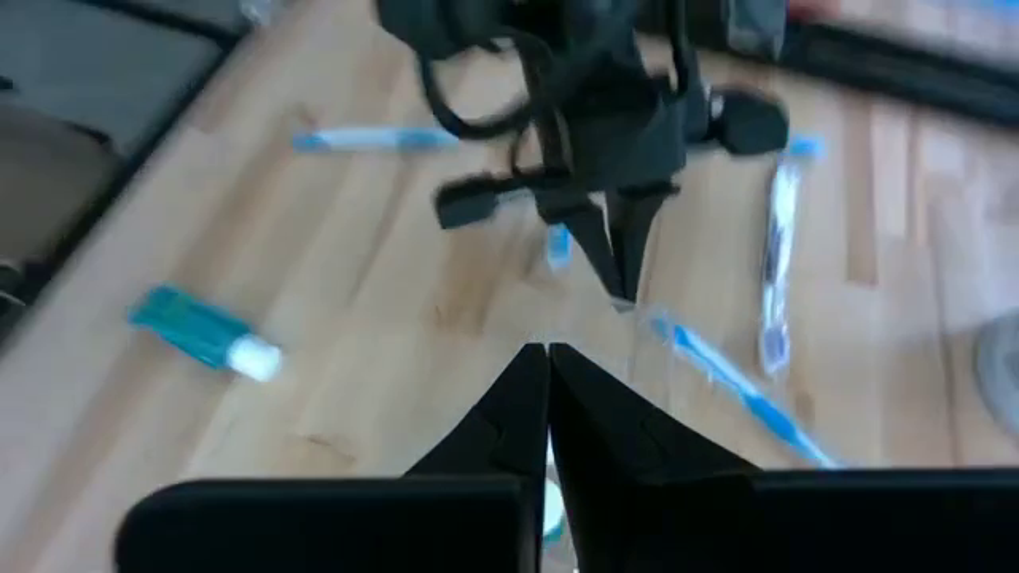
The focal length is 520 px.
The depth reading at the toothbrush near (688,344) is 13.4 inches.
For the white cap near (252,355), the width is 1.2 inches.
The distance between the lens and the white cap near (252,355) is 11.9 inches.
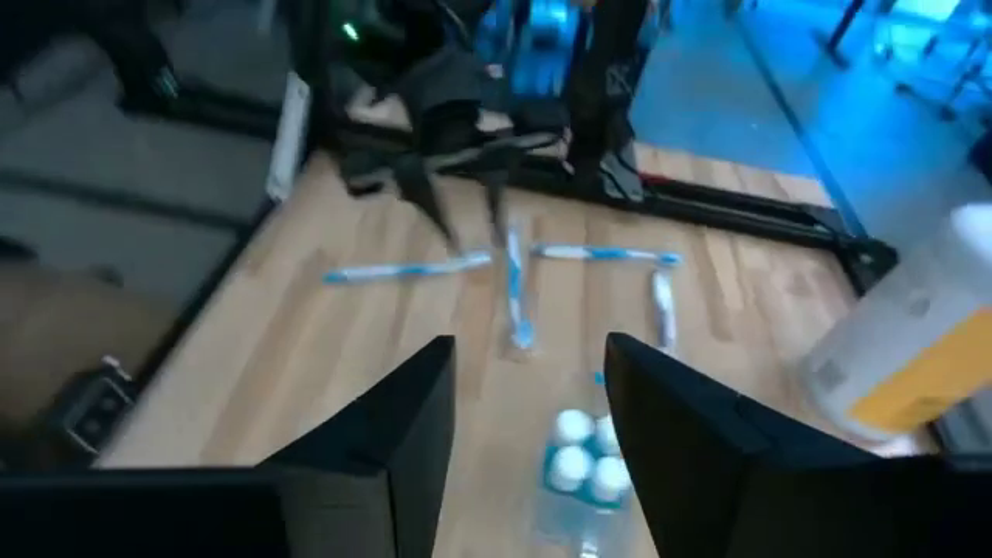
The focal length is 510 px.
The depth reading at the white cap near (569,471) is 12.6 inches.
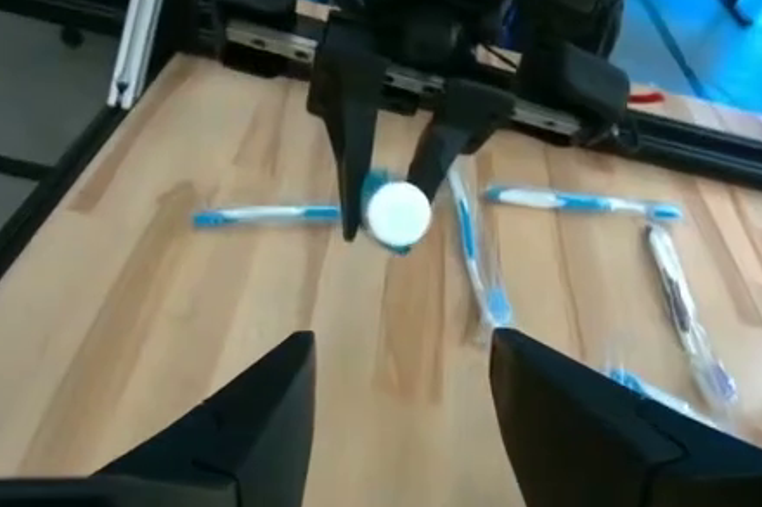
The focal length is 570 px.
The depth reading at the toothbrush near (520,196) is 19.0 inches.
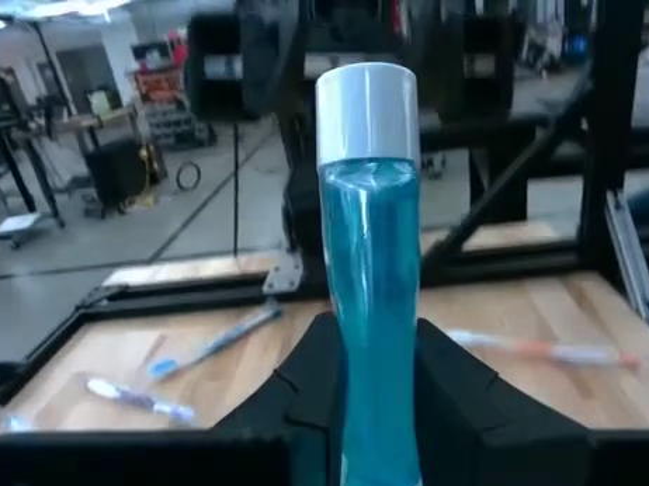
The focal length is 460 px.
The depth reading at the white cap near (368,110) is 3.5 inches.
